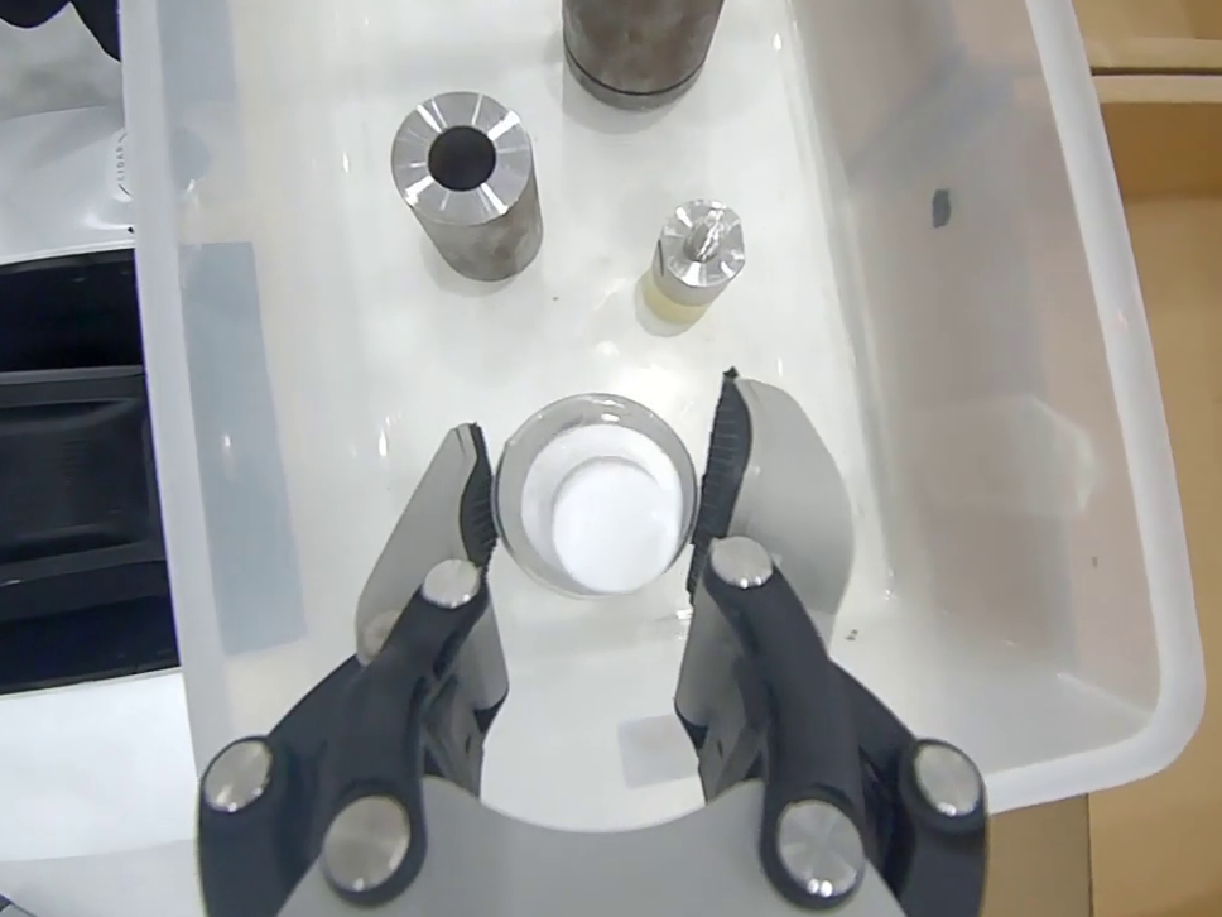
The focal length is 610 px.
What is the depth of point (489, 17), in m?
0.21
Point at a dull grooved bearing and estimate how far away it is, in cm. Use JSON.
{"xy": [650, 3], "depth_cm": 16.1}
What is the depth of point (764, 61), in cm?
21.8
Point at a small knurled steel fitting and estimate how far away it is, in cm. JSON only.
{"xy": [697, 269], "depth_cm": 16.7}
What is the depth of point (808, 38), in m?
0.21
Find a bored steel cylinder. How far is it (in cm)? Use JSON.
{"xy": [471, 203], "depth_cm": 16.0}
